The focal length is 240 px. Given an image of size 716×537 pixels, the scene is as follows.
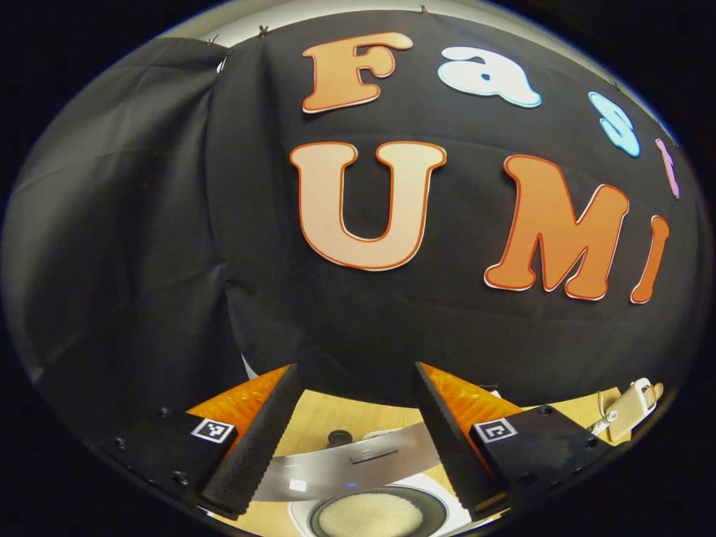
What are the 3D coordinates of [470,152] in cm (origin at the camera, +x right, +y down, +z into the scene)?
(21.6, -25.4, 37.1)

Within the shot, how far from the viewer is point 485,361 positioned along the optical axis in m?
0.50

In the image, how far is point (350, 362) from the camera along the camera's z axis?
645 millimetres

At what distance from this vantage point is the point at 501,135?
336mm

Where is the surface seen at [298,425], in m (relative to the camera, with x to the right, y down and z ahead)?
(-0.149, 0.449, 0.464)

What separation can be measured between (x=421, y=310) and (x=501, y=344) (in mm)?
234

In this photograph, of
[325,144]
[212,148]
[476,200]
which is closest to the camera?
[476,200]

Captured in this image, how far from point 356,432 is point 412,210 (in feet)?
1.95

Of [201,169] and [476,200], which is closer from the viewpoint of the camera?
[476,200]

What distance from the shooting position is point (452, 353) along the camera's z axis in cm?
52.5

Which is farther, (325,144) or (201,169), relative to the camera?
(201,169)

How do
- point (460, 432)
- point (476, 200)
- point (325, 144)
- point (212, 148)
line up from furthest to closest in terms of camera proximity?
point (212, 148) > point (325, 144) > point (476, 200) > point (460, 432)

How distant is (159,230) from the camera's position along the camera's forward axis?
1.401ft

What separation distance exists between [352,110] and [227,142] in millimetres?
359

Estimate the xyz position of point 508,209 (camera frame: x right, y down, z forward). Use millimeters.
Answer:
(293, -132, 385)

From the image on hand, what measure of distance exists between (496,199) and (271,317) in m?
0.69

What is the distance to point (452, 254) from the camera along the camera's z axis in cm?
45.2

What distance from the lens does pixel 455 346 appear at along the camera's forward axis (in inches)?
20.32

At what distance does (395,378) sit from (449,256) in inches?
16.67

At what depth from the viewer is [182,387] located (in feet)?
1.53

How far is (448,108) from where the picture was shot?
349 mm

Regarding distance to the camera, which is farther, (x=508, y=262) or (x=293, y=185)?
(x=293, y=185)

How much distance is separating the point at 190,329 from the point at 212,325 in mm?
83
